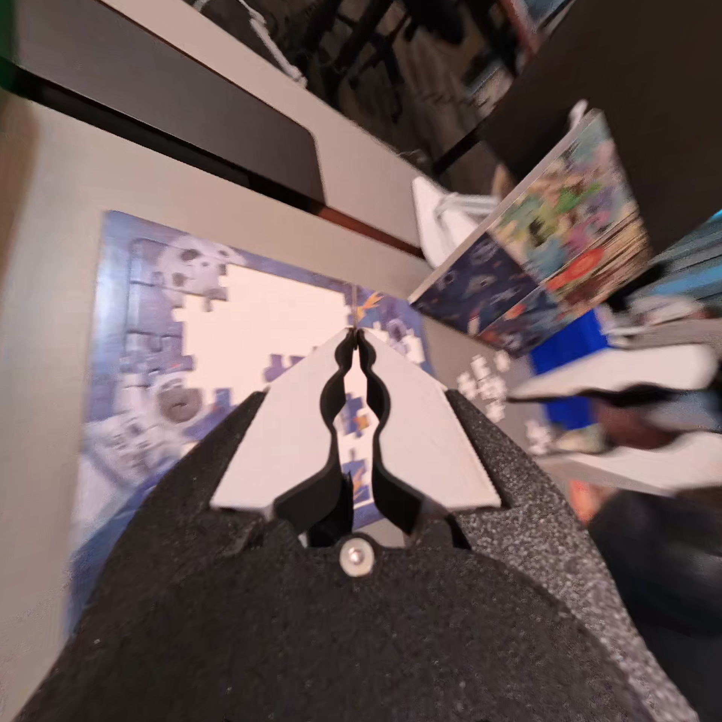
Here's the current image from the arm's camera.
**Note to self: check how much farther pixel column 10, row 460 is from the camera than pixel column 659, row 695. A rough figure will do. Don't use digits.**
three inches

**Note to self: check how much farther pixel column 71, row 496 is from the camera than pixel column 198, row 521. A rough figure will do. Don't use digits.**
three inches

**Note to self: check how much farther pixel column 276, row 191 is from the camera than pixel column 59, row 611. A rough figure will do. Don't use digits.**
six inches

**Range to pixel column 323, row 254? A rough figure will do. Don't use digits.**
twelve inches

